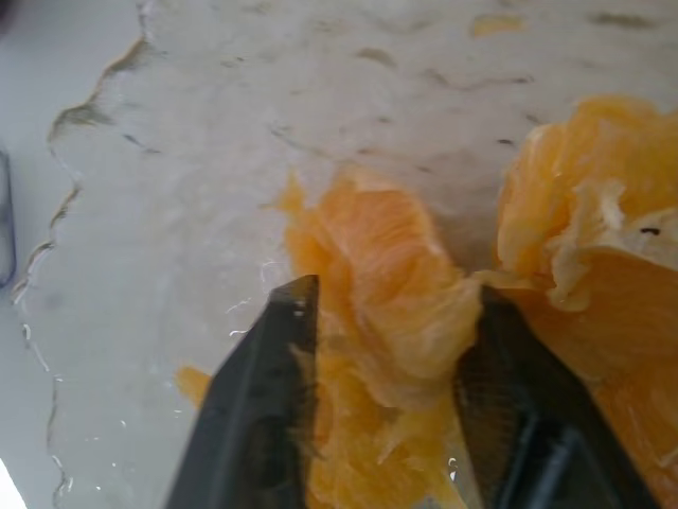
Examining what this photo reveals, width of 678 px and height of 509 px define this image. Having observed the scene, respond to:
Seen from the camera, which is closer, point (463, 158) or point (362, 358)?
point (362, 358)

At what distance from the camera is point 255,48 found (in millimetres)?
135

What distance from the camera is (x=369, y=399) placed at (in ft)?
0.30

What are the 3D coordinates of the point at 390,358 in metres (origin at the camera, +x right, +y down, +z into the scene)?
(0.010, 0.021, 0.085)

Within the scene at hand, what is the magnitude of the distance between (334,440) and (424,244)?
0.163 feet

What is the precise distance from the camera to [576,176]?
0.248 ft

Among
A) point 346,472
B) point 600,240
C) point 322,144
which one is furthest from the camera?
point 322,144

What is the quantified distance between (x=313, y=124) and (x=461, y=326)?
0.269 feet

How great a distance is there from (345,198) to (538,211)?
0.04 m

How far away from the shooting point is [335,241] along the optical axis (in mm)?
90

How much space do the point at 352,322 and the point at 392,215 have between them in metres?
0.02

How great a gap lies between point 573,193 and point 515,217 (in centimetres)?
1.1

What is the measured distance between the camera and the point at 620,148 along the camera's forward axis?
0.07m

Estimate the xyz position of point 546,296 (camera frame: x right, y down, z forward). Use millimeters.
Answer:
(40, 8, 81)

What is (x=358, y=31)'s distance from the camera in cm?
11.8

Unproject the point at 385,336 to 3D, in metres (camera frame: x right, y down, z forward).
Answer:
(0.009, 0.016, 0.085)

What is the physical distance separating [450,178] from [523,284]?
4.0 centimetres

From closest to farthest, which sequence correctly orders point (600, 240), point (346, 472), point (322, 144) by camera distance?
1. point (600, 240)
2. point (346, 472)
3. point (322, 144)

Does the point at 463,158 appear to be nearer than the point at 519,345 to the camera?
No

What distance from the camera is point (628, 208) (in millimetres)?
73

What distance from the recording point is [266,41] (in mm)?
133

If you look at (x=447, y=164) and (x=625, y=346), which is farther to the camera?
(x=447, y=164)

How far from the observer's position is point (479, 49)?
0.10m
